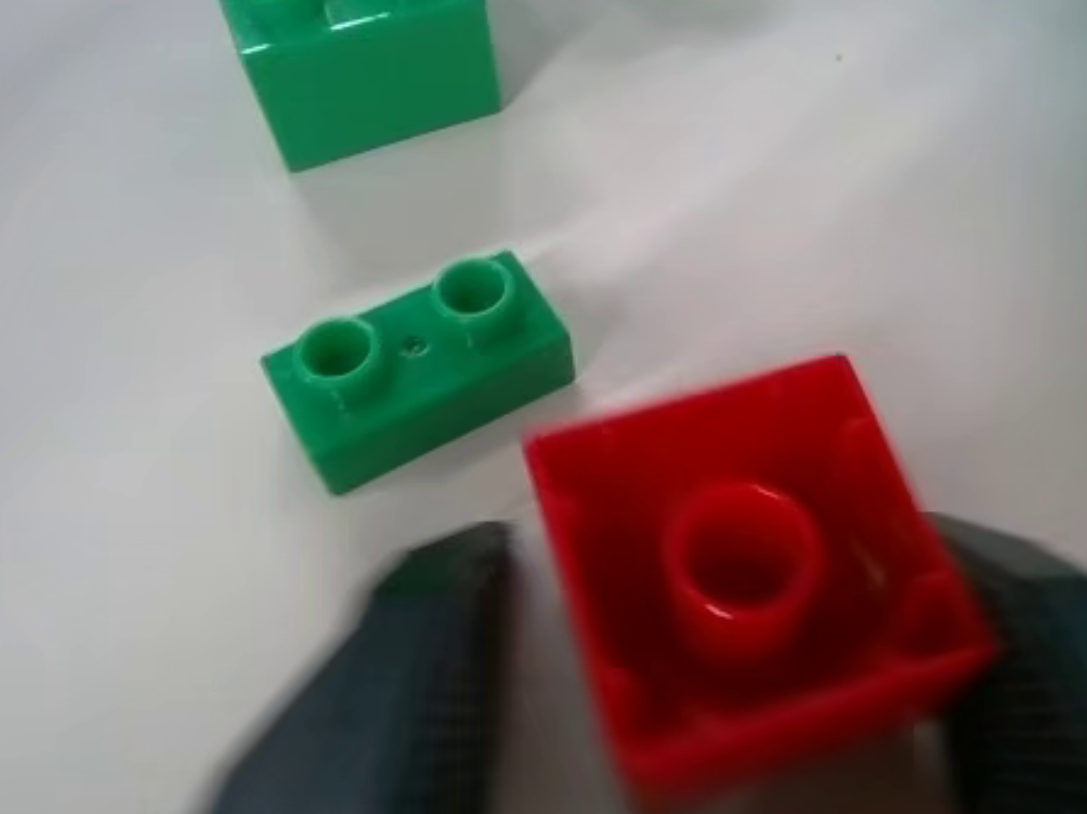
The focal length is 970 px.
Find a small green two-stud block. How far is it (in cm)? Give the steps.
Pixel: (417, 366)
Edges: (294, 427), (546, 305)
Size in pixels = √((546 - 294)² + (427 - 305)²) = 280 px
Physical size ≈ 3.1 cm
Depth = focal length · physical size / size in pixels = 970 · 3.1 / 280 = 10.7 cm
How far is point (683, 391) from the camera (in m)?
0.117
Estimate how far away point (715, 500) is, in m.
0.089
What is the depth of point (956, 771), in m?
0.086
